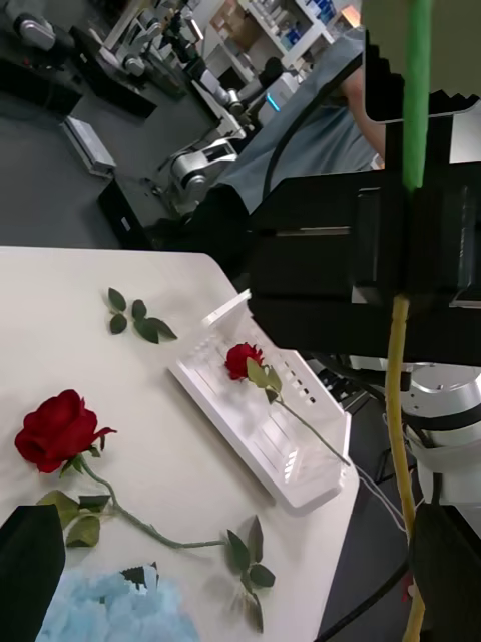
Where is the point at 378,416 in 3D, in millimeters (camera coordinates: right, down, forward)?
(1326, 906, 3717)

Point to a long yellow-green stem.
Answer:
(395, 402)

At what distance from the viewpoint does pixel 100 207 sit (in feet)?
7.39

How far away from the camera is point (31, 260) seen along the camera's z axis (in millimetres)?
590

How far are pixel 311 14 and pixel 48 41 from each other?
11.550 ft

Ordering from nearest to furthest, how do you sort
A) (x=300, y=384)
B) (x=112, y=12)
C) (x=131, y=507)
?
(x=131, y=507) < (x=300, y=384) < (x=112, y=12)

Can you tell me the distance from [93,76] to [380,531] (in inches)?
159.58

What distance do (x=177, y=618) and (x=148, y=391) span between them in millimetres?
326

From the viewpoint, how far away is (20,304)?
1.728 feet

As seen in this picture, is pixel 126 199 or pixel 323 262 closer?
pixel 323 262

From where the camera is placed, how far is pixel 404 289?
0.08m

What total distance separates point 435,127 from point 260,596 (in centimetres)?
60.7

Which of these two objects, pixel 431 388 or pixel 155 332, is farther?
pixel 155 332

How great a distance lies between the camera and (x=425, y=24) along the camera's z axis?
75 mm

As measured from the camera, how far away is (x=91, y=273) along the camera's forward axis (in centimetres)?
67.7

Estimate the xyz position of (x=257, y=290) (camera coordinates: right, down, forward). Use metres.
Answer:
(0.007, -0.012, 0.156)

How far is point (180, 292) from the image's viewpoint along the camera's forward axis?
2.838 feet

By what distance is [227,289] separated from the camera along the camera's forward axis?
1.07 m
